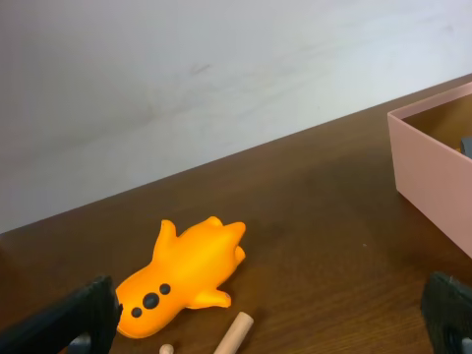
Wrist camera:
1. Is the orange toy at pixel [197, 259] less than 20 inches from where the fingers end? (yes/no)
yes
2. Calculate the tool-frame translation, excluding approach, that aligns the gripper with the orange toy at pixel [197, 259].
2.9 inches left, 5.3 inches down
